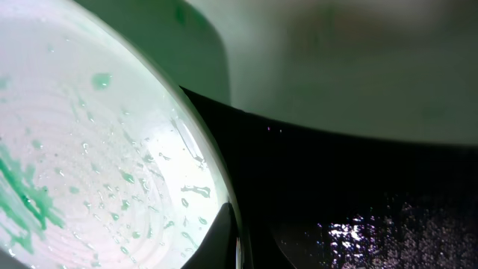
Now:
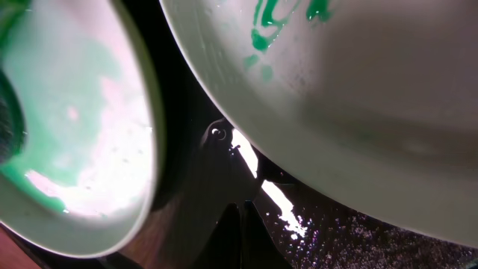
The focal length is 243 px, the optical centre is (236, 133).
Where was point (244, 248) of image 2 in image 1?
on the gripper
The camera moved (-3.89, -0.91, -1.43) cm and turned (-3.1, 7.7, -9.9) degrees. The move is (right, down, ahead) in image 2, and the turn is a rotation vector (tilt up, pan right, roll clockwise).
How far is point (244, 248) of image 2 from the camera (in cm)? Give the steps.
In image 1: it moves with the camera, so can't triangulate
Depth ≈ 6.3 cm
